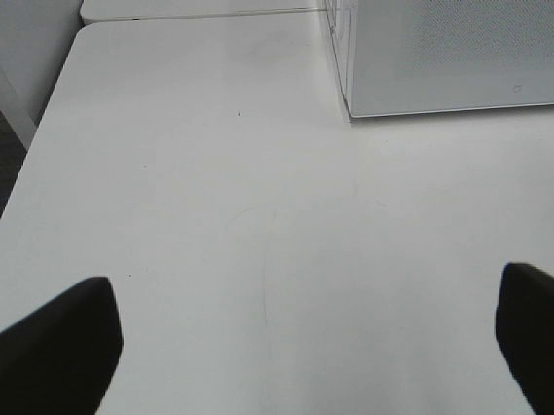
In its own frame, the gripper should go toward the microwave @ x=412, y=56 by 10.6 cm to the right and 4.8 cm up.
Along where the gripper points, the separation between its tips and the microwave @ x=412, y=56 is 39.5 cm.
